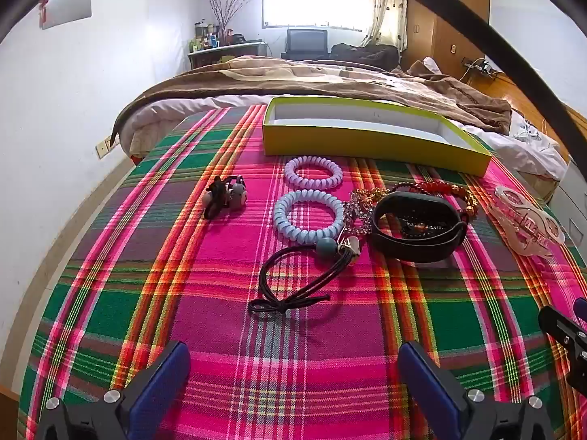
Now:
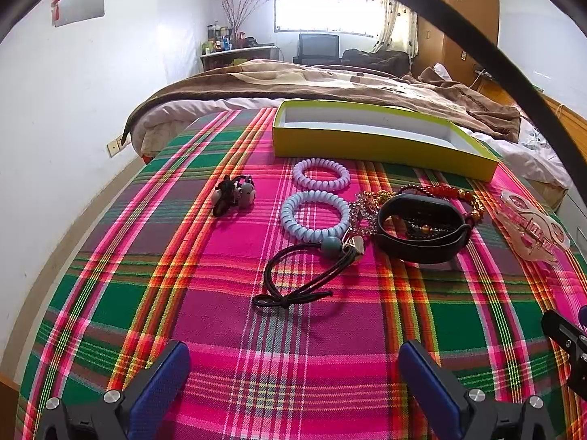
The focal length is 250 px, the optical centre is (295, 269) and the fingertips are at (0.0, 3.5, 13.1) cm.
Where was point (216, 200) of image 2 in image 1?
[207, 202]
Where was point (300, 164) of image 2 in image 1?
[291, 162]
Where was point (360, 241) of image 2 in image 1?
[355, 242]
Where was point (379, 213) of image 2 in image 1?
[373, 211]
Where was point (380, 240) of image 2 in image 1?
[375, 240]
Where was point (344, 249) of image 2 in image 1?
[340, 250]
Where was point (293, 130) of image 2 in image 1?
[283, 128]
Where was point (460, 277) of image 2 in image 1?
[457, 274]
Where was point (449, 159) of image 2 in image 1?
[441, 154]
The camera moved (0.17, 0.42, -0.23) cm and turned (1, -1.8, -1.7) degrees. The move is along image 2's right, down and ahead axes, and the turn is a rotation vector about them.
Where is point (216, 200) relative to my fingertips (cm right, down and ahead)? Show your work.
Same point in image 1: (207, 202)
Lens distortion: small
With the camera's turn undone = (207, 202) rotated by (-1, 1.8, 1.7) degrees = (218, 205)
Disparity in y = 205 - 200 = 5 px, too small to triangulate
Depth by eye ≈ 17.7 cm
Right of the camera ≈ -6.0 cm
Down from the camera ≈ -5.2 cm
From the fingertips = (right, down, depth) - fingertips = (-6.0, -5.2, 17.7) - (0.0, 3.5, 13.1) = (-6.0, -8.7, 4.6) cm
Between the fingers? no
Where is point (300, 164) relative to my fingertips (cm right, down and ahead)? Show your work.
Same point in image 1: (291, 162)
Lens distortion: small
With the camera's turn undone = (291, 162) rotated by (-1, 1.8, 1.7) degrees = (302, 167)
Disparity in y = 167 - 164 = 3 px, too small to triangulate
Depth by eye ≈ 21.9 cm
Right of the camera ≈ 0.5 cm
Down from the camera ≈ -9.9 cm
From the fingertips = (right, down, depth) - fingertips = (0.5, -9.9, 21.9) - (0.0, 3.5, 13.1) = (0.5, -13.4, 8.8) cm
Between the fingers? no
